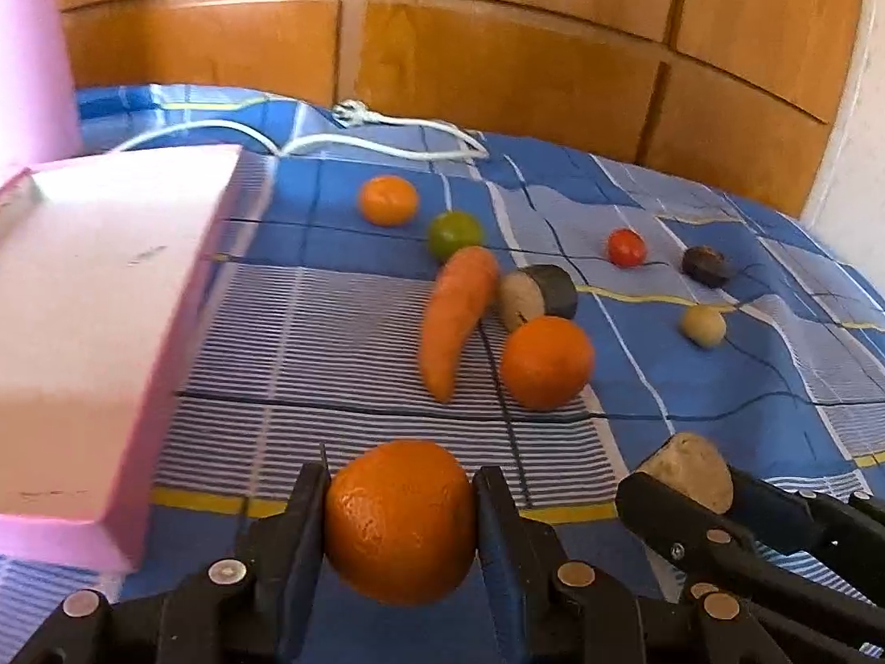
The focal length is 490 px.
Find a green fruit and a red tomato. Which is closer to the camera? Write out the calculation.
Green fruit: at (454, 235), depth ≈ 27.6 cm
Red tomato: at (627, 247), depth ≈ 31.5 cm
Comparison: 27.6 < 31.5
Closer: green fruit
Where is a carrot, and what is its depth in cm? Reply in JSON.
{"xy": [458, 319], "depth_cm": 21.3}
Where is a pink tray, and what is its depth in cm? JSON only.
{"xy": [26, 336], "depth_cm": 18.8}
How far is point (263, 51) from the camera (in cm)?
45.7
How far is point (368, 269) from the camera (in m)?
0.27
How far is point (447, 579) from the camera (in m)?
0.10
